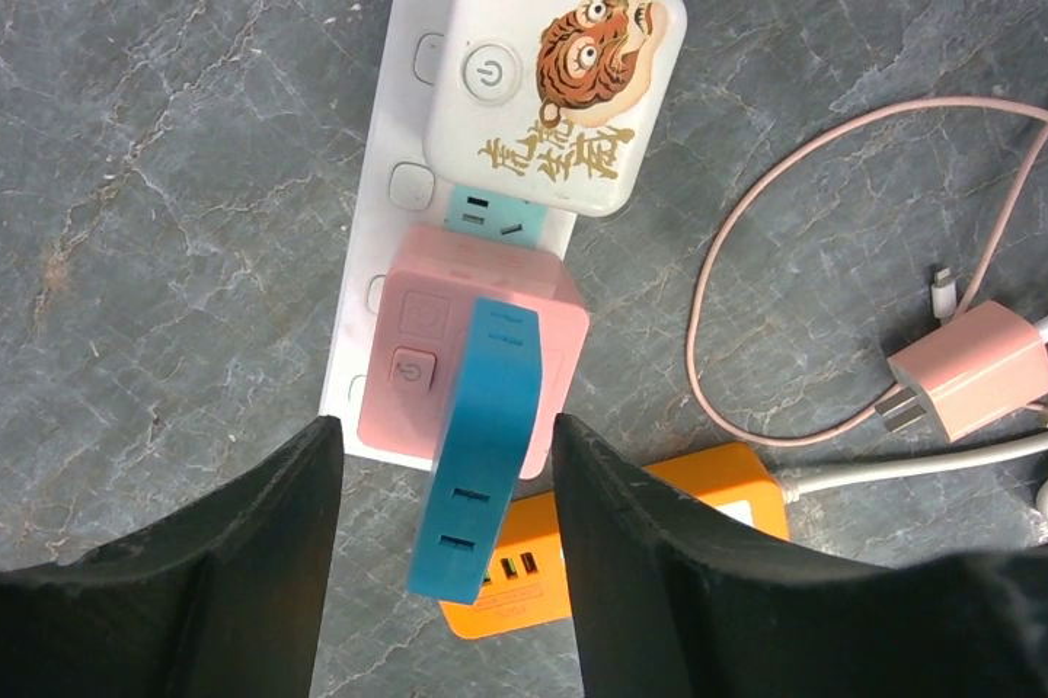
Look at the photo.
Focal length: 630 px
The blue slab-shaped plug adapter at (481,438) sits 12.3 centimetres from the camera.
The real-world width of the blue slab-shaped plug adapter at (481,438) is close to 1.7 centimetres.
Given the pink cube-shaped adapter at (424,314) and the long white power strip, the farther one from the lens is the long white power strip.
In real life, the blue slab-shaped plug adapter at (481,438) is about 6.8 centimetres long.
